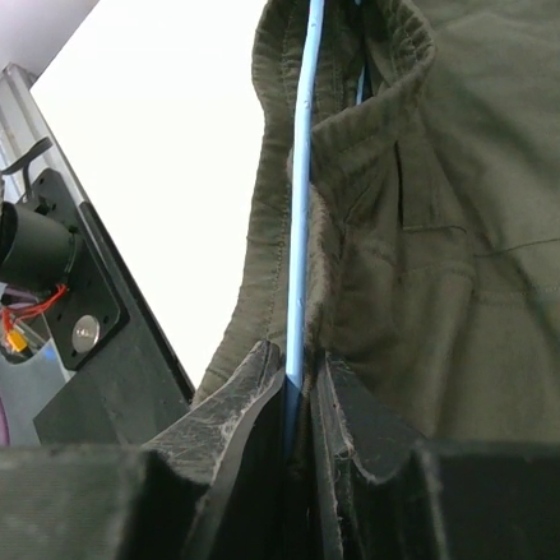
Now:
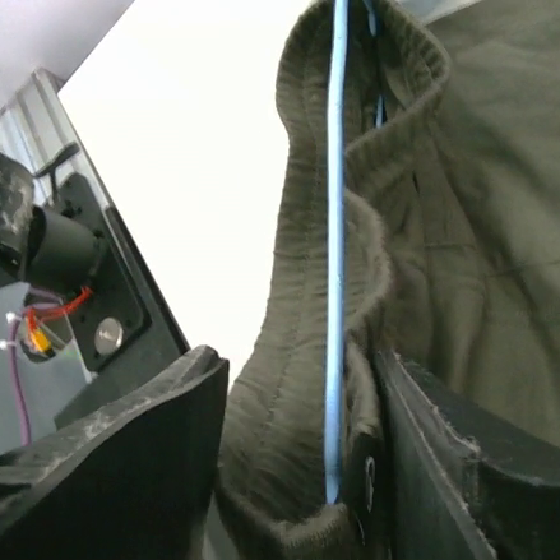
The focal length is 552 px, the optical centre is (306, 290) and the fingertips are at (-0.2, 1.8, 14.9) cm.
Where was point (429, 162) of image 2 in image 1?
[415, 139]
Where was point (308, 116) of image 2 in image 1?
[286, 92]
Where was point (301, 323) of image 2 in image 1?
[275, 314]
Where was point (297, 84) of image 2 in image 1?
[276, 57]
